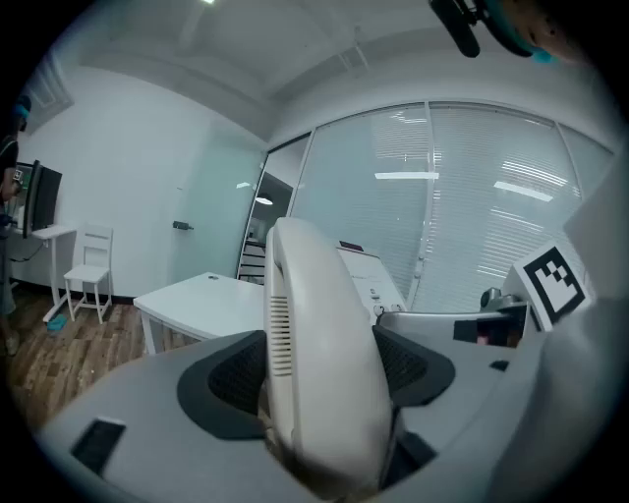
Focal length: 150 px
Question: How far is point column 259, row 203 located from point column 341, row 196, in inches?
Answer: 118.3 in

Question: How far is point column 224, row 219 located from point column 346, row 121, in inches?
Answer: 65.1 in

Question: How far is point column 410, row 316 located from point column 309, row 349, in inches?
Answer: 3.3 in

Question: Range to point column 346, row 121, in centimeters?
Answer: 103.4 cm

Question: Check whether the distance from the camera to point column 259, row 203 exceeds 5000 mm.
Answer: no

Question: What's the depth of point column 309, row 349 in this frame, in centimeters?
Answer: 6.6 cm

